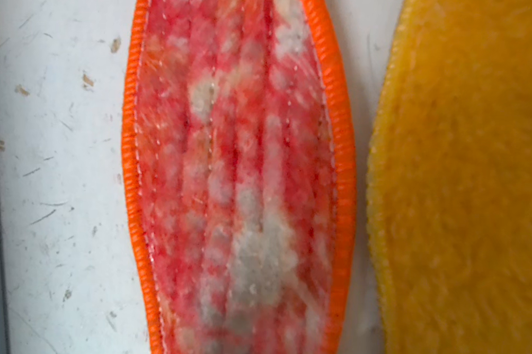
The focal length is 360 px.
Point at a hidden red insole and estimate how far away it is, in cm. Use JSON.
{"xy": [238, 128], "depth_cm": 10.1}
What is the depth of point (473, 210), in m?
0.085
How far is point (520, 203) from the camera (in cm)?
8.1
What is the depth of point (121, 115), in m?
0.128
